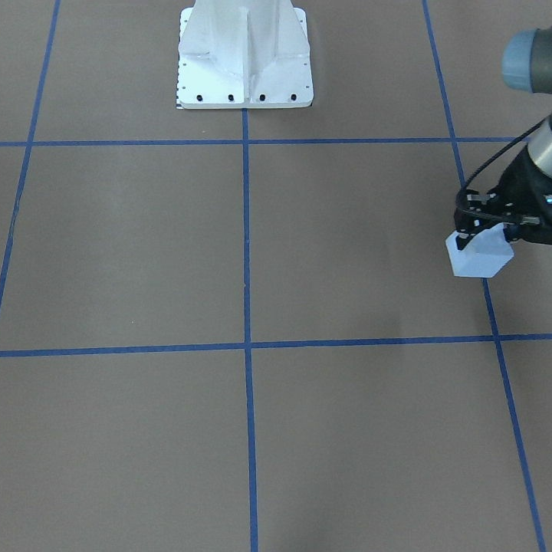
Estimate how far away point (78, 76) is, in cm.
103.9
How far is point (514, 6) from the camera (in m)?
1.188
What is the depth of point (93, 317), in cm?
84.3
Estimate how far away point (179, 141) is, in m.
0.992
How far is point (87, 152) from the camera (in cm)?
96.9
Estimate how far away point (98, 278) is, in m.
0.873
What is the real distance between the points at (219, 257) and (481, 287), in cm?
44.2
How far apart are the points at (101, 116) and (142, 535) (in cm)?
73.4
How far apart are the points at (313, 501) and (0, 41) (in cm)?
105.1
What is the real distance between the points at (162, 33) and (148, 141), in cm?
27.7
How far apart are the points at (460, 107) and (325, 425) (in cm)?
68.8
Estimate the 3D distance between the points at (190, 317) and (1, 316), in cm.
29.5
